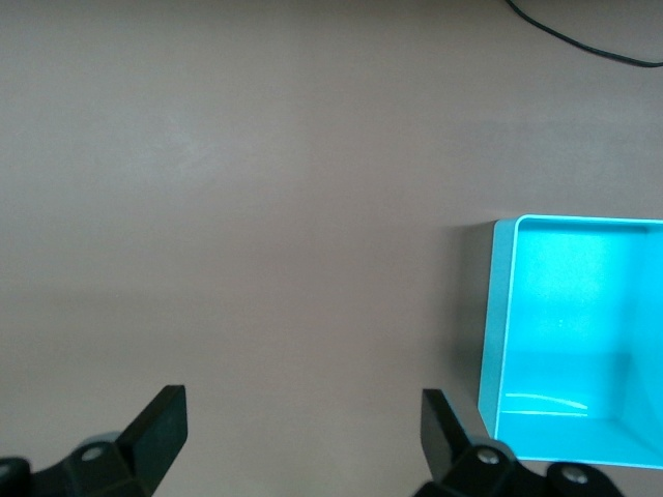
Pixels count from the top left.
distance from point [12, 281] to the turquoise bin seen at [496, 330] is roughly 0.735 m
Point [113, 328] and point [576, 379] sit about 0.723 m from each other.
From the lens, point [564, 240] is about 0.586 m away.
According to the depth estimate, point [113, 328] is 0.627 m from the camera.
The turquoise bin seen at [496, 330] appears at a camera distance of 0.550 m.
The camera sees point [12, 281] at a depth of 0.623 m.
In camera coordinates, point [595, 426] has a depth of 0.597 m.
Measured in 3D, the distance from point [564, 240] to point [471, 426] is 0.317 m.
